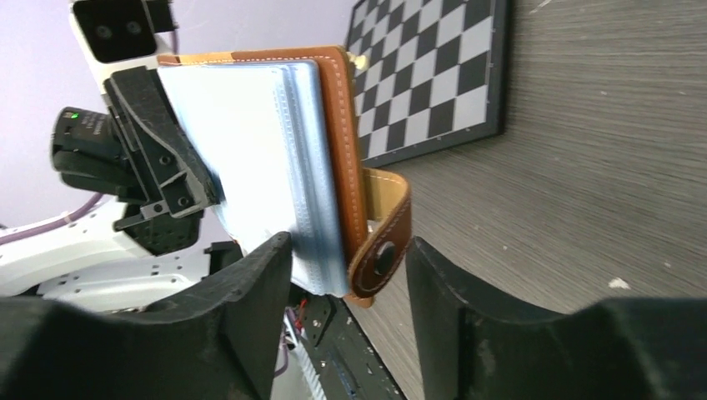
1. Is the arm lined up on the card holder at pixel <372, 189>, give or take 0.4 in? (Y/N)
N.
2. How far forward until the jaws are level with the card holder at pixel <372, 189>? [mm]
10
